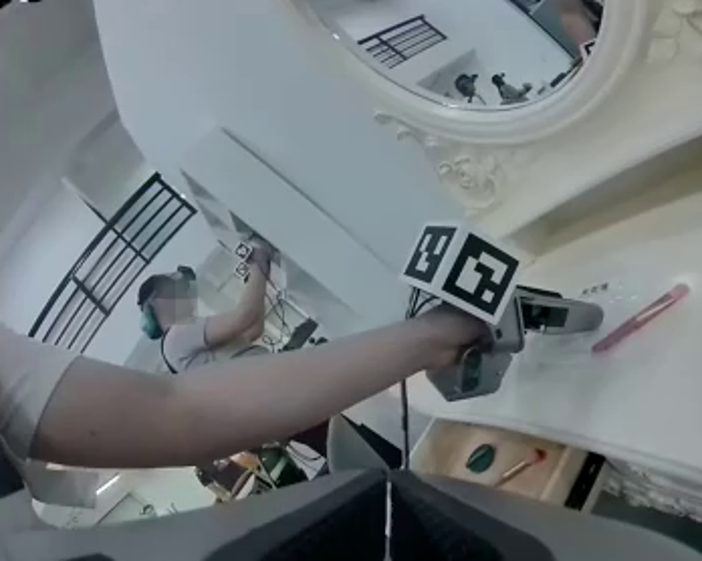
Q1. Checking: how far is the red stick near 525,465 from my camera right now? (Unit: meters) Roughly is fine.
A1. Estimated at 0.35 m.

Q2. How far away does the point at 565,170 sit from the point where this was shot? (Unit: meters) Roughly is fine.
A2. It's roughly 0.40 m from the lens.

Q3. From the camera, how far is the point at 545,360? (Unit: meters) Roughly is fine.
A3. 0.30 m from the camera.

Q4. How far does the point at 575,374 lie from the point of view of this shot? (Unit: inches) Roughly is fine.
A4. Close to 10 in.

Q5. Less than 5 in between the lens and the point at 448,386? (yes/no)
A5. No.

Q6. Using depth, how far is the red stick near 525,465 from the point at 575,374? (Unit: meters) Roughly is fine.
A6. Best guess: 0.21 m.

